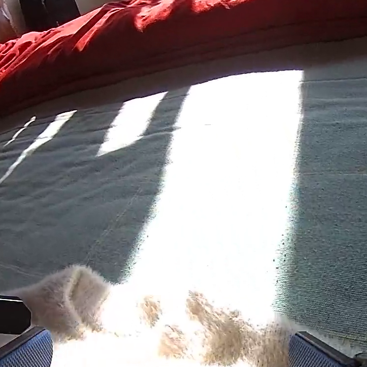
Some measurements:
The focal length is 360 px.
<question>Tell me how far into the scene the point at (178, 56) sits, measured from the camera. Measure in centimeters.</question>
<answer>Around 69.9 cm.</answer>
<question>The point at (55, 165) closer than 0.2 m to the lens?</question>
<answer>No</answer>
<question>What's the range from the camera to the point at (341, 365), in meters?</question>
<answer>The depth is 0.084 m.</answer>
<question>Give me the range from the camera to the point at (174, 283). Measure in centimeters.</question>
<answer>That's 25.7 cm.</answer>
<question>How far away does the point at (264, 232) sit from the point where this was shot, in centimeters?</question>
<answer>Estimated at 27.1 cm.</answer>
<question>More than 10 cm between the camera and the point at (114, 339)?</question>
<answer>Yes</answer>
